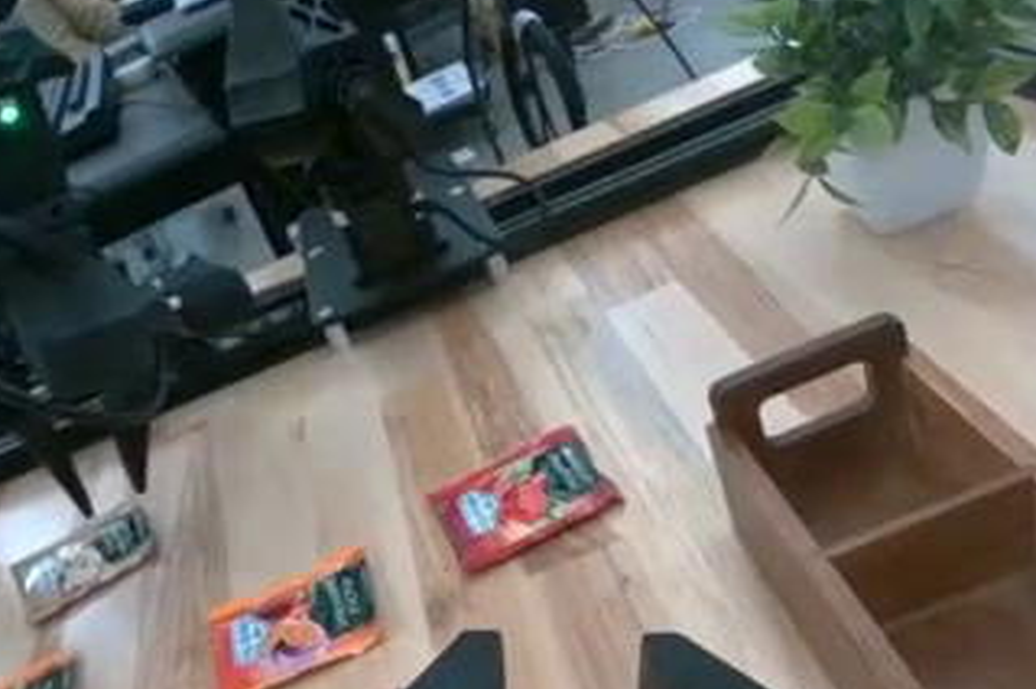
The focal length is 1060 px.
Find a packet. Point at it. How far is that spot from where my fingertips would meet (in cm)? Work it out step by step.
Where the fingertips would meet: pixel (574, 668), depth ~ 10.9 cm
Packet: pixel (306, 625), depth ~ 44.3 cm
Forward = object depth - fingertip depth = 44.3 - 10.9 = 33.4 cm
Right of the fingertips ~ -8.0 cm
Down from the fingertips ~ 3.9 cm
Distance = sqrt(forward**2 + right**2 + down**2) = sqrt(33.4**2 + (-8.0)**2 + 3.9**2) = 34.6 cm
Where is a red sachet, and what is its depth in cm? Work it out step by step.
Location: (527, 495)
Edge pixels: (450, 534), (592, 463)
Apparent size = sqrt((592 - 450)**2 + (534 - 463)**2) = 159 px
Actual size ~ 6.9 cm
Depth = focal length * actual size / apparent size = 1060 * 6.9 / 159 = 46.0 cm
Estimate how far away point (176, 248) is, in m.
1.01
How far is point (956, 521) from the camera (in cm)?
30.8
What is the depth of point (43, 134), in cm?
46.0
